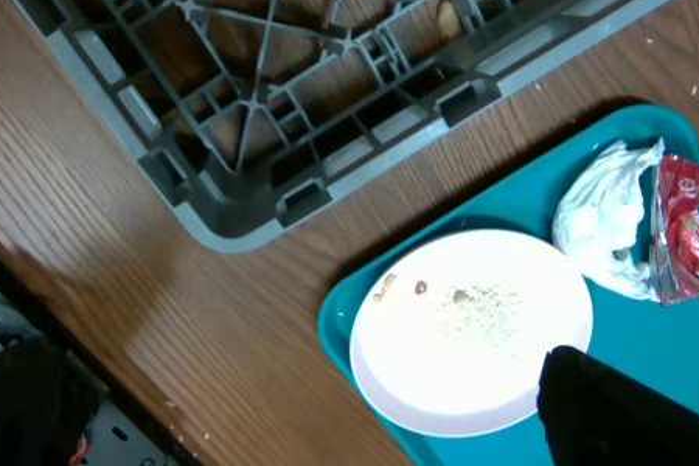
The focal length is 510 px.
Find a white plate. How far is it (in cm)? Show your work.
Pixel: (449, 390)
Endpoints: (393, 422), (543, 241)
Apparent size = sqrt((543 - 393)^2 + (422 - 241)^2) = 235 px
Real size: about 18.5 cm
Depth = focal length * real size / apparent size = 510 * 18.5 / 235 = 40.1 cm
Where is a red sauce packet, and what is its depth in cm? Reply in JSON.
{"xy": [692, 271], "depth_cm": 37.7}
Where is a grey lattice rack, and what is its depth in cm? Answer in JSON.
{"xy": [239, 199], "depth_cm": 29.7}
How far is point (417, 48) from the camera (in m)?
0.322
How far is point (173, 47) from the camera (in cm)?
31.3
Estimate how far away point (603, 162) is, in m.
0.349
